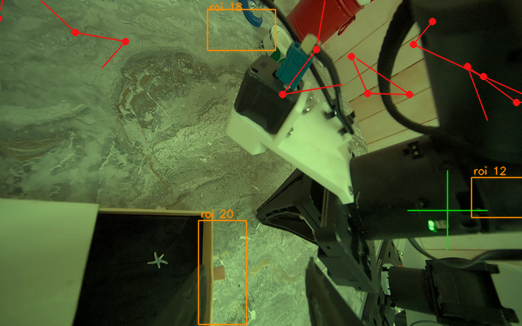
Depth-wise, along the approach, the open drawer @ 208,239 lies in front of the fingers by 36 mm.
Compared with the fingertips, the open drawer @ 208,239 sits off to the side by 36 mm left.
